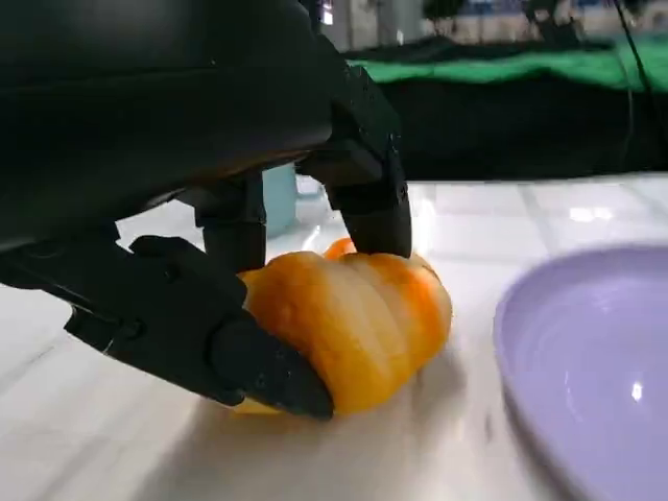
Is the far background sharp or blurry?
Blurry.
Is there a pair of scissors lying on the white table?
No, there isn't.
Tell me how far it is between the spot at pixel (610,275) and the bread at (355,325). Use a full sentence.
The segment joining the spot at pixel (610,275) and the bread at (355,325) has a length of 157 millimeters.
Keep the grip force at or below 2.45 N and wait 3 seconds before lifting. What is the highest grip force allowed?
The highest grip force allowed is 2.45 N.
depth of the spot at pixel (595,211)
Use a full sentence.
Measured from the camera, the spot at pixel (595,211) is 328 millimeters away.
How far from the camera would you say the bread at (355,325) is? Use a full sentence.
The camera is separated from the bread at (355,325) by 123 millimeters.
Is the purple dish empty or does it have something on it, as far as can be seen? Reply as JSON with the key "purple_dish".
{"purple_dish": "empty"}
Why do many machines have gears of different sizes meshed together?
Meshing gears of different sizes lets a machine trade turning speed for turning force, or the other way round.
